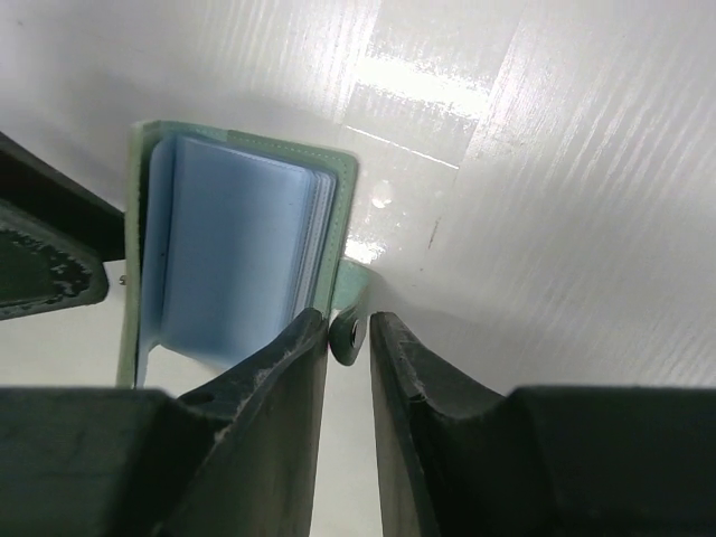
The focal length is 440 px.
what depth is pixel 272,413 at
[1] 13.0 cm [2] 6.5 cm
[2] 6.5 cm

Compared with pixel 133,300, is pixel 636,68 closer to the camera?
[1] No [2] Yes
[2] Yes

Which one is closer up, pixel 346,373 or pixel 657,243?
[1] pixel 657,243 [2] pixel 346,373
[1] pixel 657,243

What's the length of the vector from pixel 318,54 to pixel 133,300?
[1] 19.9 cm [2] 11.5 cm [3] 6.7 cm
[2] 11.5 cm

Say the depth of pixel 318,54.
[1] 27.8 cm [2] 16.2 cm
[2] 16.2 cm

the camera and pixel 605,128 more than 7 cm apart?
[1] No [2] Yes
[2] Yes

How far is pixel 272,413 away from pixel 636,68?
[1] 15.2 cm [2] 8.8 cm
[1] 15.2 cm

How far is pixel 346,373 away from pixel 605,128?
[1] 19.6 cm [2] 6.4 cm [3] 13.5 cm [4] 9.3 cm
[3] 13.5 cm

